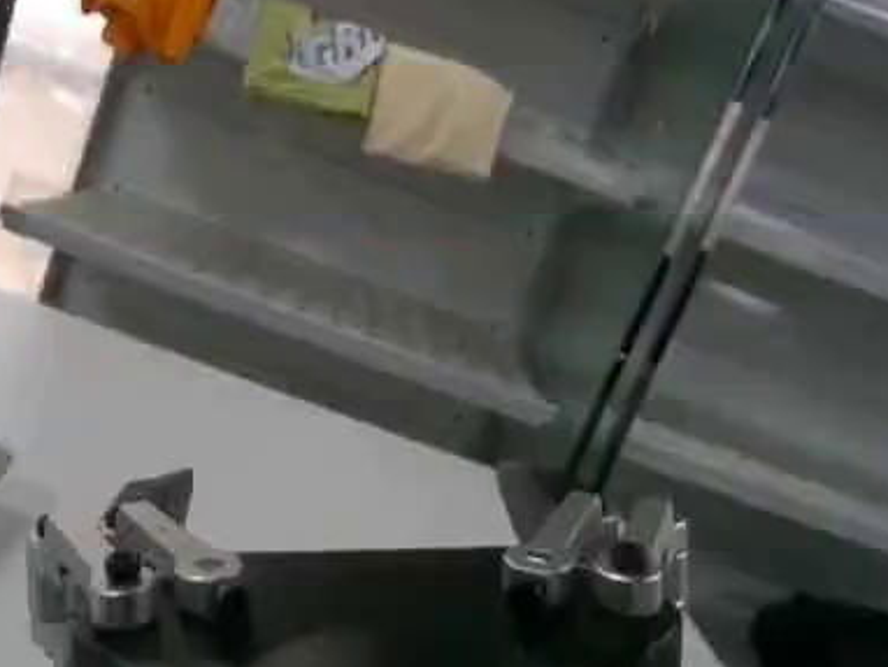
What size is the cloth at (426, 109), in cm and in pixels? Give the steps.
True size ≈ 18.4 cm
Edges: (377, 97), (501, 128)
Apparent size = √((501 - 377)² + (128 - 97)²) = 128 px
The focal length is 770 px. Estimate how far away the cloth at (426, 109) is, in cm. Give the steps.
Distance = focal length × true size / apparent size = 770 × 18.4 / 128 = 110.7 cm
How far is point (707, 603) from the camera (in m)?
1.592
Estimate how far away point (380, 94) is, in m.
1.099
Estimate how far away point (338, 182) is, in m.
1.504
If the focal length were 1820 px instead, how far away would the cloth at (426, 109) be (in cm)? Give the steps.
Distance = focal length × true size / apparent size = 1820 × 18.4 / 128 = 261.6 cm
